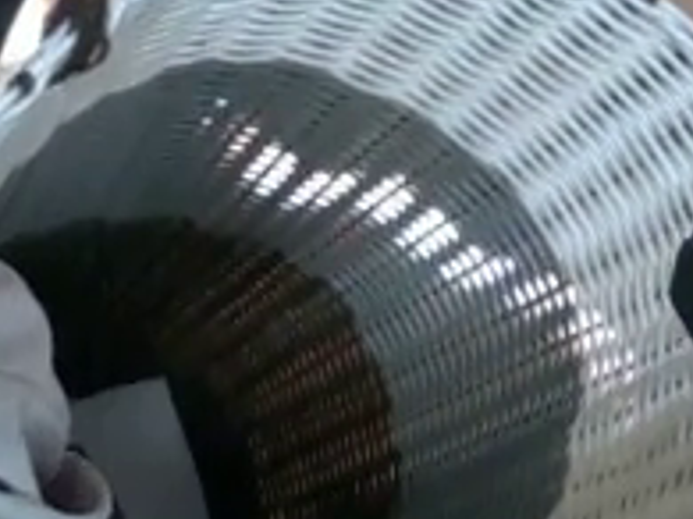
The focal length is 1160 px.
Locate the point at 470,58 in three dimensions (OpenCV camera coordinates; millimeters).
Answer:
(64, -105, 626)

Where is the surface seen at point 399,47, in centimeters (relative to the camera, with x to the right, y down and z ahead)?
(2.6, -11.0, 61.8)

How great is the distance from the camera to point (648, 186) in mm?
654

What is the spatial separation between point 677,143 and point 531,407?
6.56 inches

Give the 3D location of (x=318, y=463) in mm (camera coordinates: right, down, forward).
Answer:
(-21, 147, 822)

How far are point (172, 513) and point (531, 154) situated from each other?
14.02 inches

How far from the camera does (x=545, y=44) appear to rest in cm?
61.4

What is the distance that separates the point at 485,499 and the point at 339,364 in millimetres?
176

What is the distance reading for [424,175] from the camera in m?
0.700

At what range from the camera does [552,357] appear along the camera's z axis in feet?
2.252

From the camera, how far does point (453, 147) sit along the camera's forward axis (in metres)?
0.680

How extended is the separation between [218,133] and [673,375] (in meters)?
0.279

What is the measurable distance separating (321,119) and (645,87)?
0.174m

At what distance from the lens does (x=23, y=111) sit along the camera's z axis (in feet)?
1.184

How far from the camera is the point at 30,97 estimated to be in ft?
1.183

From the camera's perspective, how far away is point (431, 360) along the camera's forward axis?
0.759 meters

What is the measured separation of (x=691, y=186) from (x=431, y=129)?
140 mm

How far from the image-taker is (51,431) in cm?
30.2
